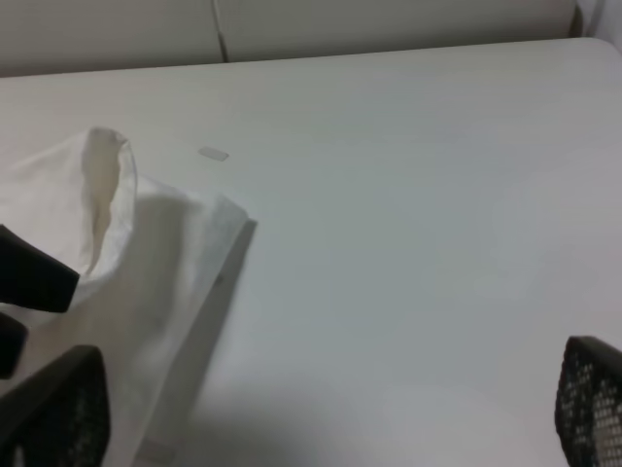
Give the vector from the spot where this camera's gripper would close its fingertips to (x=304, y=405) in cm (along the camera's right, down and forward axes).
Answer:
(-0.7, 7.2, 24.2)

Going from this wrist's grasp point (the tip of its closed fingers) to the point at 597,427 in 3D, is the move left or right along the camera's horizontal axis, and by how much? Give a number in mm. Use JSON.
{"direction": "right", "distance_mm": 47}

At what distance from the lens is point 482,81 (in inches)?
22.65

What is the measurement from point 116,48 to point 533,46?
1.464ft

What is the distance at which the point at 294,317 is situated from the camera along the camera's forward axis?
406 millimetres

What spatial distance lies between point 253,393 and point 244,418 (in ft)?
0.054

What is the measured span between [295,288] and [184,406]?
0.112 metres

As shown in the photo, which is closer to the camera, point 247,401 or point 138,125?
point 247,401

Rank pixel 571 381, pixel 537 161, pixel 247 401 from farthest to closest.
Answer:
1. pixel 537 161
2. pixel 247 401
3. pixel 571 381

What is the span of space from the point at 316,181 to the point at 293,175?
21 millimetres

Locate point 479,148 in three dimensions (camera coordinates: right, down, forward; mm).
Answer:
(148, -77, 509)

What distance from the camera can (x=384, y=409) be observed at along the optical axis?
356 millimetres

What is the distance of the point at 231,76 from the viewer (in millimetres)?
617

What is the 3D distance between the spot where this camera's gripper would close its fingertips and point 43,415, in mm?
54

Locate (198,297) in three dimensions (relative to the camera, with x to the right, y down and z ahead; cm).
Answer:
(-7.8, 4.2, 41.4)

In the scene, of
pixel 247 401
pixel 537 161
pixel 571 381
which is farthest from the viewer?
pixel 537 161

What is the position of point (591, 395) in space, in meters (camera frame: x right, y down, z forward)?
(0.052, 0.029, 0.108)

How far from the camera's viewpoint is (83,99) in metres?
0.607

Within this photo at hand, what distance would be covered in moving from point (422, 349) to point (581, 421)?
27.3 cm

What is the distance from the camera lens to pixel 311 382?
37.2cm

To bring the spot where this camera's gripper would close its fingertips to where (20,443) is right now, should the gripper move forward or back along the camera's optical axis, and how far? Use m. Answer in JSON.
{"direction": "back", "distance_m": 0.034}

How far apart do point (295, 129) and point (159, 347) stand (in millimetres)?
258

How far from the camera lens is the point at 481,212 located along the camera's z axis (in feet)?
1.504

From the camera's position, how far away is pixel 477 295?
407mm

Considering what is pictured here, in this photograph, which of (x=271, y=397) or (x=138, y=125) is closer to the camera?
(x=271, y=397)

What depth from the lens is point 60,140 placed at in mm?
565

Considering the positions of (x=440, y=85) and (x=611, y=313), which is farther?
(x=440, y=85)
